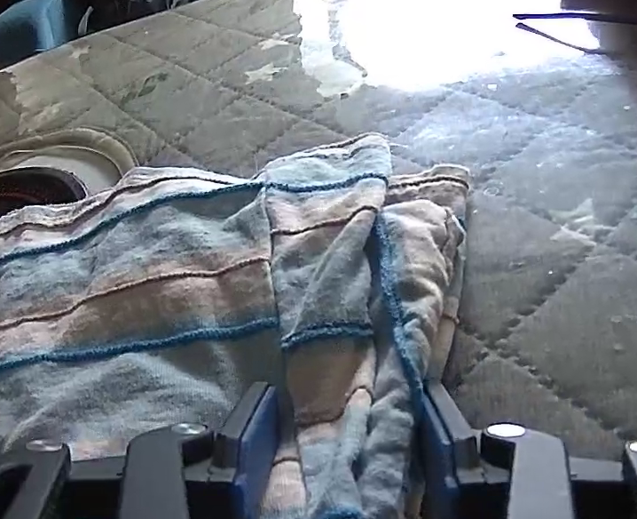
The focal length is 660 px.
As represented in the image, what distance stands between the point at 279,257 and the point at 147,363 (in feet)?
0.160

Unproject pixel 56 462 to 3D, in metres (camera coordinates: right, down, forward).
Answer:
(-0.037, 0.029, 0.085)

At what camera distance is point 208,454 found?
3.98 inches

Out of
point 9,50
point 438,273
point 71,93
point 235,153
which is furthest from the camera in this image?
point 9,50

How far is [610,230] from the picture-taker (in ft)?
0.663

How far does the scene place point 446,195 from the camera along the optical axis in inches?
9.23

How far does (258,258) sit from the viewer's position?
193 millimetres

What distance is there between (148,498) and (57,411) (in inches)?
4.64

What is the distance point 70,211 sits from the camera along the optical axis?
279 millimetres

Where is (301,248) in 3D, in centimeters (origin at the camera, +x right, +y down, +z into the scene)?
(-0.5, -0.3, 19.2)

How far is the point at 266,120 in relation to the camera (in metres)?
0.327

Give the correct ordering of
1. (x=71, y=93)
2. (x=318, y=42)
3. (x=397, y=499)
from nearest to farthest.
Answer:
(x=397, y=499) < (x=318, y=42) < (x=71, y=93)

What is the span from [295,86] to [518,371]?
223 mm

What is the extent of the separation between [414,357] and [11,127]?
40.6cm

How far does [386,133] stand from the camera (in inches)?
11.19

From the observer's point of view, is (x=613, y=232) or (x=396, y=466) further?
(x=613, y=232)

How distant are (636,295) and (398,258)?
0.074 meters

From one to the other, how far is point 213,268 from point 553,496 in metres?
0.138

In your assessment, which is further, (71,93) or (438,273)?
(71,93)

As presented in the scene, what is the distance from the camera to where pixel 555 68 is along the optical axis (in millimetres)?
287

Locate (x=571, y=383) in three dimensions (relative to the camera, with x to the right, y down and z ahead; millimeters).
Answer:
(68, 34, 166)

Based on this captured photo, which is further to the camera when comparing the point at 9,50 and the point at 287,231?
the point at 9,50

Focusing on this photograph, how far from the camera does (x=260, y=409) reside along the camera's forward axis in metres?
0.133
